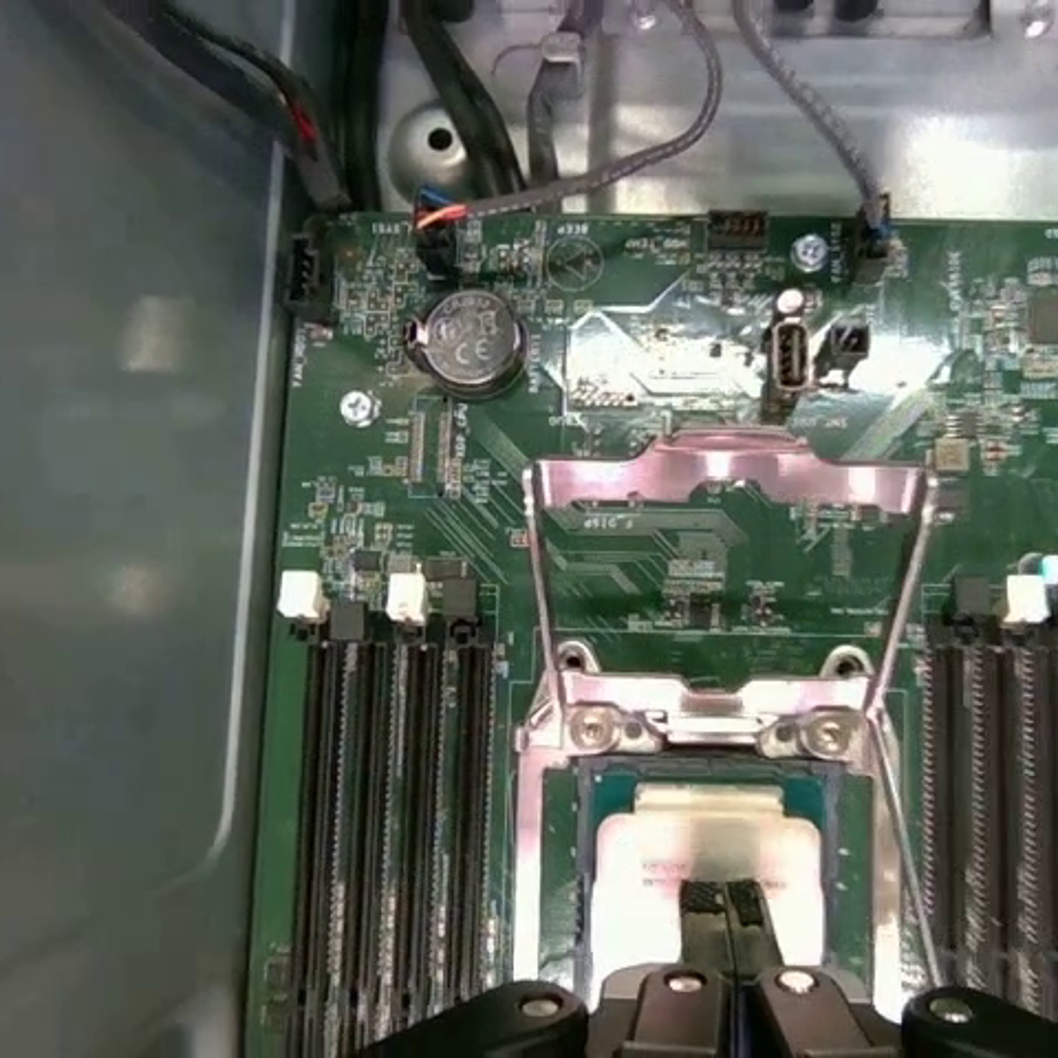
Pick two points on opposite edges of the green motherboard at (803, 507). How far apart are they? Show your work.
Physical size ≈ 14.8 cm
Edge pixels: (803, 219), (803, 948)
Size in pixels = 948 - 219 = 729 px
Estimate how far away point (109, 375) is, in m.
0.13
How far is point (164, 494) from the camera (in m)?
0.15
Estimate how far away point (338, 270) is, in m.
0.19
